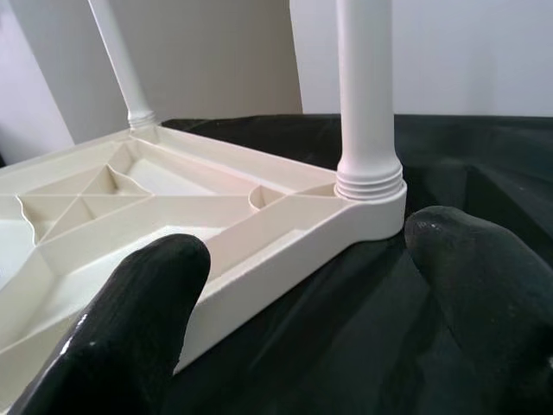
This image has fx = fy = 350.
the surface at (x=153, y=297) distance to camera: 7 cm.
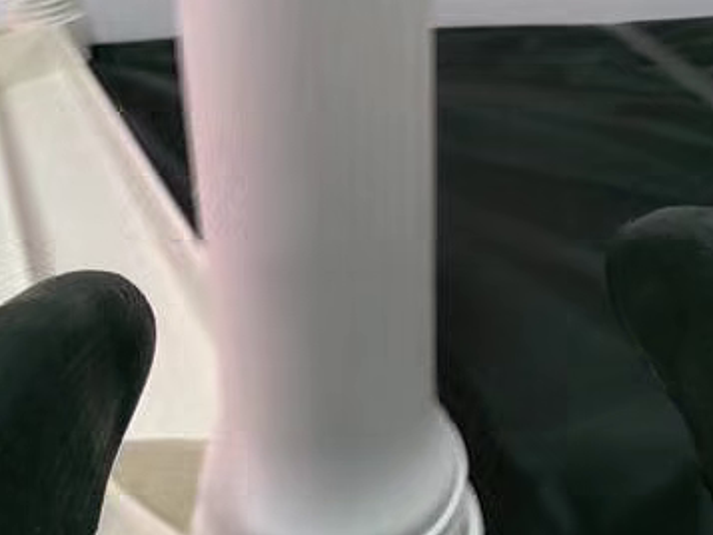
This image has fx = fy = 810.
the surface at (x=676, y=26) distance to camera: 51 cm.
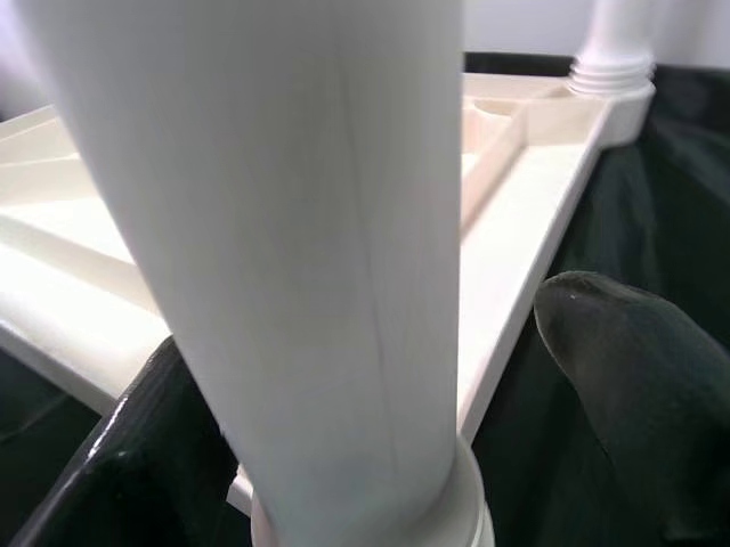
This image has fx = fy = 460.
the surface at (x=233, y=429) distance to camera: 6 cm.
